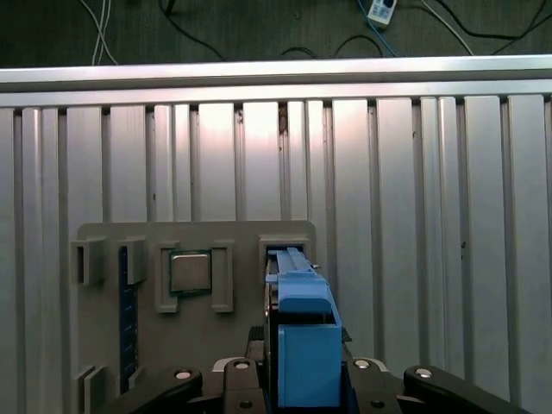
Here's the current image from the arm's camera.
Tell me the distance from the viewpoint to the fixture at 242,234. Give it in centimetres. Answer: 29.7
distance camera the processor chip at 191,272
Give it in centimetres. Answer: 28.8
Which is closer: the memory stick at 130,320, the point at 28,47? Answer: memory stick at 130,320
camera to the point at 131,73 distance pls
Give it in centimetres. Answer: 30.8
depth from camera for the point at 186,175
Give it in centimetres. Answer: 30.7
Using depth, how far is the fixture at 242,234 from the point at 186,175? Give it in centimetres. Answer: 7.4
From where this photo was taken, how far away is the point at 43,223? Give it in centimetres. Answer: 30.7
